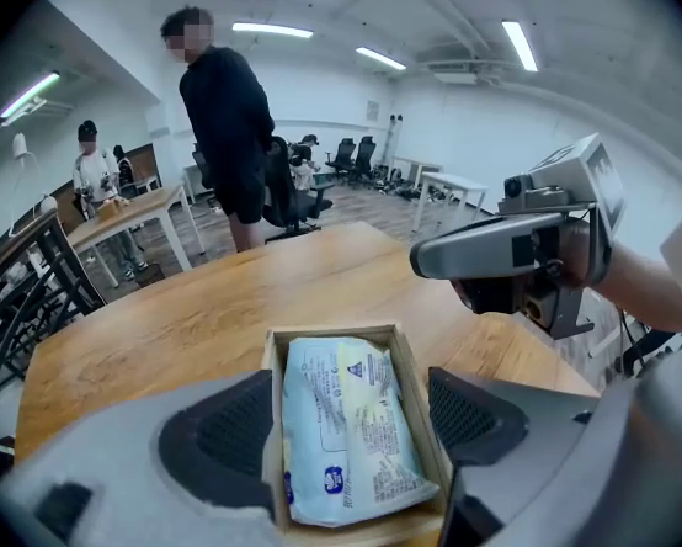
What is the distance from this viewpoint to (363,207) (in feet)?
10.382

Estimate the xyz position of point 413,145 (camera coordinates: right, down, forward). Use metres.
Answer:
(2.088, -3.836, 4.728)

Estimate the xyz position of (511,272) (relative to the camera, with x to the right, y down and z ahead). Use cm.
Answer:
(10.2, -0.1, 8.6)

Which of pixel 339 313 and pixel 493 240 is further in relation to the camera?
pixel 339 313

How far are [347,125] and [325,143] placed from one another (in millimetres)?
870

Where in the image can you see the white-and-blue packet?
(347, 436)

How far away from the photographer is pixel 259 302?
0.288 meters

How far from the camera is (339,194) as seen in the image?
3.669 metres

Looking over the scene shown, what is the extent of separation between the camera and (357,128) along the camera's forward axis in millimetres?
4647

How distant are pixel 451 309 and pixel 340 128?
5.772 meters

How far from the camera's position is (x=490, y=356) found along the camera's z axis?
216 millimetres

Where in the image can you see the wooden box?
(352, 537)

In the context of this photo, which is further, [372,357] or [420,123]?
[420,123]

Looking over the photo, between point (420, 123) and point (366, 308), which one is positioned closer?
point (366, 308)

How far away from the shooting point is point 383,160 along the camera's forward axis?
574.8 cm

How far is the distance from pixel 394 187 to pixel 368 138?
1351 mm

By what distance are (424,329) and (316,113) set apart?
5461mm

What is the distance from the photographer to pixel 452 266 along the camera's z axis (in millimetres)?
102

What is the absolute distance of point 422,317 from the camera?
278mm
